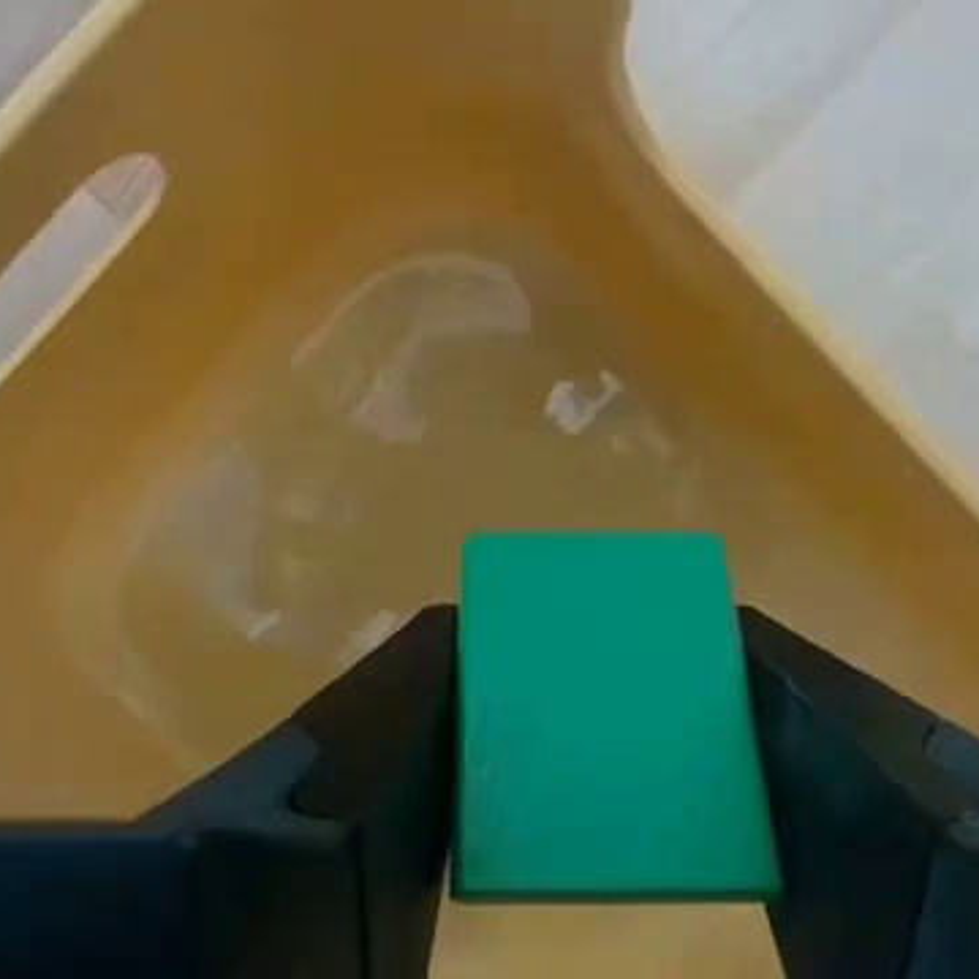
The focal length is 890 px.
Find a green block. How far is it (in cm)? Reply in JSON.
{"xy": [613, 798], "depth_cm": 8.4}
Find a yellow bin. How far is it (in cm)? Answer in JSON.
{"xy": [433, 330], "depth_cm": 16.6}
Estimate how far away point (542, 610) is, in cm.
9.3
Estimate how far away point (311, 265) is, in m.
0.156
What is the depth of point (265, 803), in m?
0.060
